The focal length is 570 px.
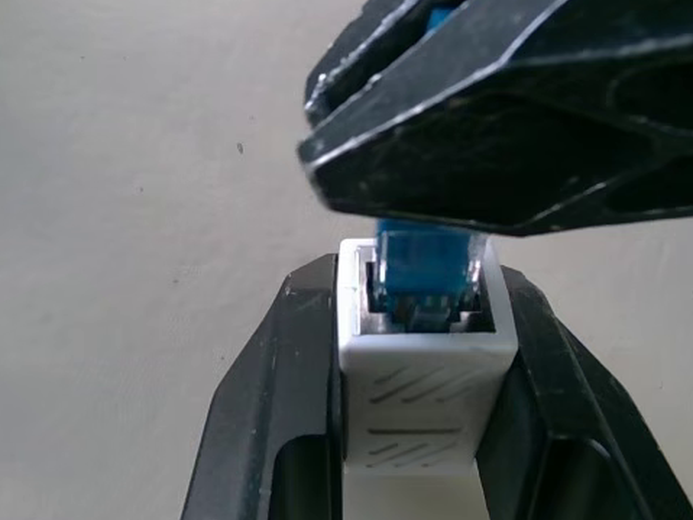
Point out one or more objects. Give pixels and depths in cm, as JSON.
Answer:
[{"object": "white coupler", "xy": [423, 371], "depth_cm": 6.9}]

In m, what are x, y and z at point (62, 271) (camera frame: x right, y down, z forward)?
(-0.055, 0.002, 0.110)

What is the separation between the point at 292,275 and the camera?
8.3 centimetres

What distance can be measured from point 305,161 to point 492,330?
31 millimetres

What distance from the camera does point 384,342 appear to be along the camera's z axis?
67 mm

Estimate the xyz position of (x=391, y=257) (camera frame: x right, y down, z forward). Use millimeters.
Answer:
(5, 0, 65)

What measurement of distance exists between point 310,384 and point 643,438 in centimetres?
3.7

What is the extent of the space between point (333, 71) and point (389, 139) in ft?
0.044

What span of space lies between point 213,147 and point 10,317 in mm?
51

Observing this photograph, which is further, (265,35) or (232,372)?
(265,35)

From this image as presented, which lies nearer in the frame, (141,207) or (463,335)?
(463,335)

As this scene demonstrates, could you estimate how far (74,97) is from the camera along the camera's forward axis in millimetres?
122

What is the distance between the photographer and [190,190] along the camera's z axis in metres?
0.117

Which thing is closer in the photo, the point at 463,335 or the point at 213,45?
the point at 463,335

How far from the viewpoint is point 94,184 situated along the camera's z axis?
0.380 feet

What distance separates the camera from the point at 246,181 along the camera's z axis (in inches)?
4.70

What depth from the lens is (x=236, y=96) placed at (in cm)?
12.5

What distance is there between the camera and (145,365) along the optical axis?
0.107 metres
